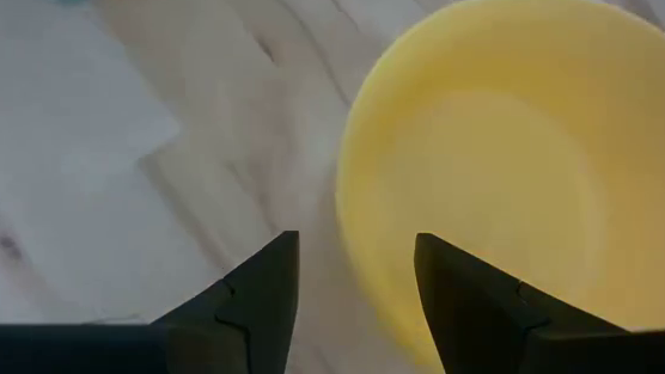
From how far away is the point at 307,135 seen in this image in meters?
0.154

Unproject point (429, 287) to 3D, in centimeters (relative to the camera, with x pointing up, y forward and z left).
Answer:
(-2.4, 9.5, -2.4)

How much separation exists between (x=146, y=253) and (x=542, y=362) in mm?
130

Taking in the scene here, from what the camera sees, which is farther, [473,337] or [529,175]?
[529,175]

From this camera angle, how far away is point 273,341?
0.076 meters

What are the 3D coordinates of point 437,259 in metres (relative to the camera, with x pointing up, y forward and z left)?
(-0.017, 0.090, -0.024)

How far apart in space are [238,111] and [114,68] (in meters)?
0.054

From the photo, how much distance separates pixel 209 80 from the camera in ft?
0.507

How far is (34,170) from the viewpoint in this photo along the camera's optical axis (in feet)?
0.469

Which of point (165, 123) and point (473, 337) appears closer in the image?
point (473, 337)

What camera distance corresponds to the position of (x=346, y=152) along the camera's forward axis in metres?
0.110

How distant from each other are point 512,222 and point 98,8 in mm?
188

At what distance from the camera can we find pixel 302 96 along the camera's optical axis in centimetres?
15.6

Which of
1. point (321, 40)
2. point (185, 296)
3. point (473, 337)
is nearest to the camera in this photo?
point (473, 337)

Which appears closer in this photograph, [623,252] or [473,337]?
[473,337]

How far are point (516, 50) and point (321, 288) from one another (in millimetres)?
108

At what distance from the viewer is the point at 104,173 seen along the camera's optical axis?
5.70 inches

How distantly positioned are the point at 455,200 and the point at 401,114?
3.9cm

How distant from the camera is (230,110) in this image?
0.153 m

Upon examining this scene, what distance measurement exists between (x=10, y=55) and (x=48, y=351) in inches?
6.66

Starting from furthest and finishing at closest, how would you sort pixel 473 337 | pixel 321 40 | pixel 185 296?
pixel 321 40
pixel 185 296
pixel 473 337

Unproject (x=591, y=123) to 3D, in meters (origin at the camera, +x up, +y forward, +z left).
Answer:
(0.023, 0.145, -0.095)

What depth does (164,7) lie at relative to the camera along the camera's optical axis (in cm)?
15.9
